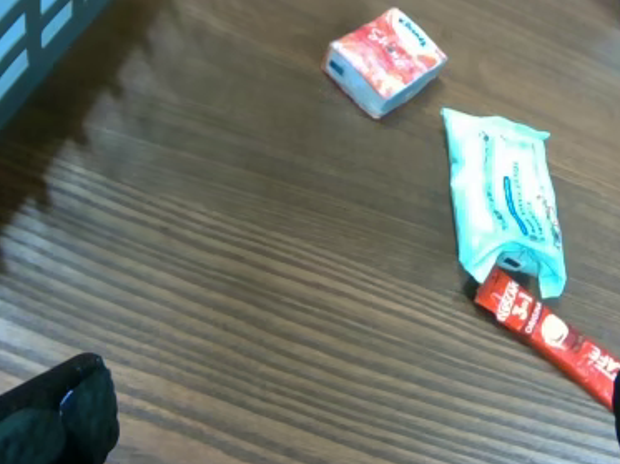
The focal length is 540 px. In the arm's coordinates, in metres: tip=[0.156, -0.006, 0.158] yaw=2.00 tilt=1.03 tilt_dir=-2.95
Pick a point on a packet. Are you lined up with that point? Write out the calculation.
Packet: pixel (499, 172)
Going straight down, the gripper lands at: (225, 454)
Gap right in the picture ≈ 0.139 m
Gap up in the picture ≈ 0.161 m
Picture right, in the arm's axes = (cos(yaw), sin(yaw)) = (cos(2.00), sin(2.00)) = (-0.416, 0.909)
Picture up, in the arm's axes = (-sin(yaw), cos(yaw)) = (-0.909, -0.416)
Move = gap right * picture right + gap up * picture up = 0.139 * (-0.416, 0.909) + 0.161 * (-0.909, -0.416) = (-0.204, 0.059) m
Goal = tip + move = (0.156, -0.006) + (-0.204, 0.059) = (-0.048, 0.053) m
Length of the move = sqrt((-0.204)^2 + 0.059^2) = 0.212 m
Lined up (within 0.02 m)? 0.212 >= 0.02, so no
